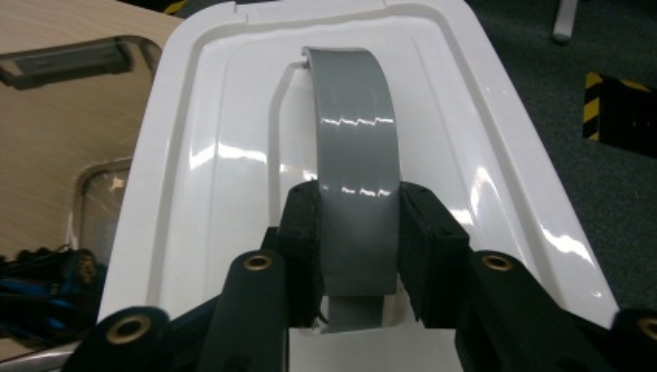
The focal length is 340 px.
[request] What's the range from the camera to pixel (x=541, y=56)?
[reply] approximately 1.311m
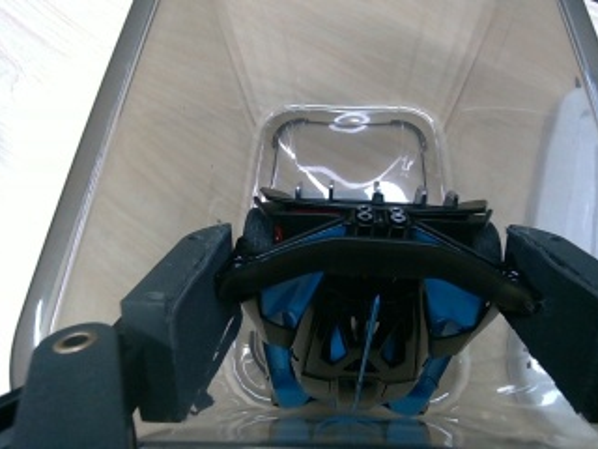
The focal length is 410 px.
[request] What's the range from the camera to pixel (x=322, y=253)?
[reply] approximately 0.076m
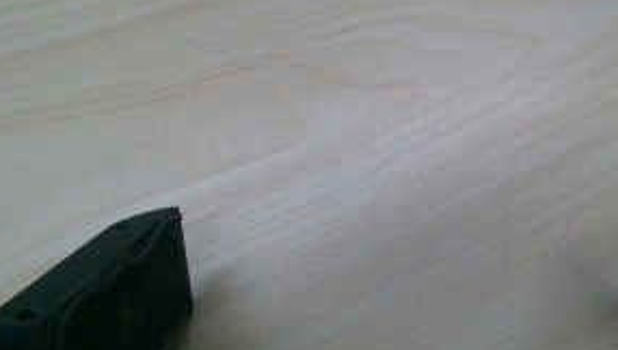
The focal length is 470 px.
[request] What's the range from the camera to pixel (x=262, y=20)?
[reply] approximately 0.144m
